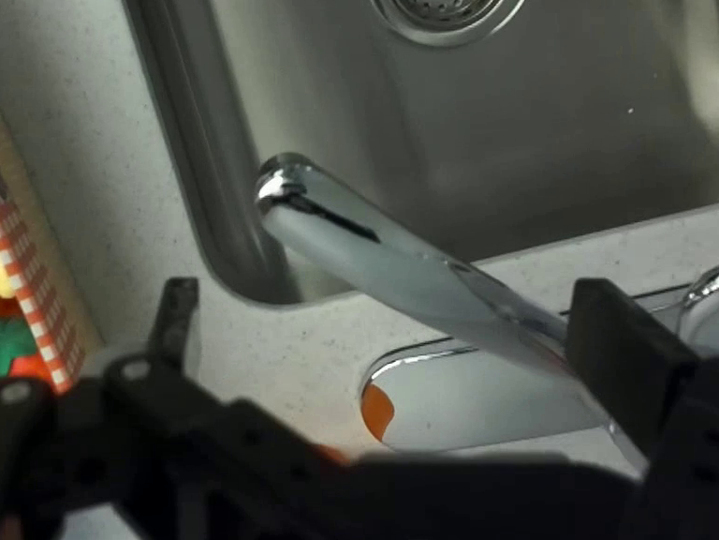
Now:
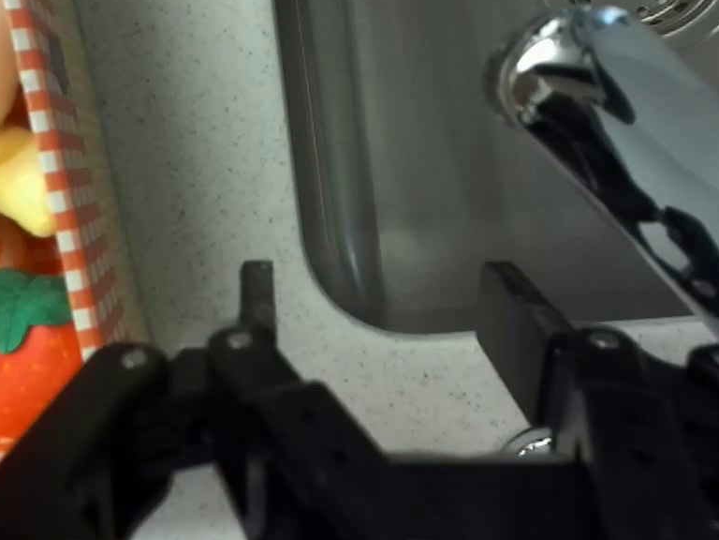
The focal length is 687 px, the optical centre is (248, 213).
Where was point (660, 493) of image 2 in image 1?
on the gripper
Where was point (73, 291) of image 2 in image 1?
[38, 336]
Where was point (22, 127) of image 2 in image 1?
out of view
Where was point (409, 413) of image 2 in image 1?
[298, 361]
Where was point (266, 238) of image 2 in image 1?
[174, 255]
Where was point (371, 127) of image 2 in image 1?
[255, 131]
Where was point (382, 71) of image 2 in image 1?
[257, 84]
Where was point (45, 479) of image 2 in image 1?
on the gripper
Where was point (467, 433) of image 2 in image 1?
[340, 367]
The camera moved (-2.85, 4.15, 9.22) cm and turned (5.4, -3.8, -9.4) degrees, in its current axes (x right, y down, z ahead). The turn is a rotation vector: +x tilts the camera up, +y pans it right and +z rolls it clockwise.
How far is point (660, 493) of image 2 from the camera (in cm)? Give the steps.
Same point in image 1: it moves with the camera, so can't triangulate
Depth ~ 7.9 cm
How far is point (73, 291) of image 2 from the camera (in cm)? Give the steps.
Same point in image 1: (38, 336)
Lens distortion: small
With the camera's turn undone = (38, 336) rotated by (-5.4, 3.8, 9.4) degrees = (61, 368)
Disparity in y = 368 - 291 = 77 px
Pixels from centre = 368 - 213 = 155 px
Depth = (focal length * move down - pixels from centre * move ahead) / disparity = (687 * 4.15 - 155 * 9.22) / 77 = (2851.05 - 1429.1) / 77 = 1421.95 / 77 = 18.5 cm
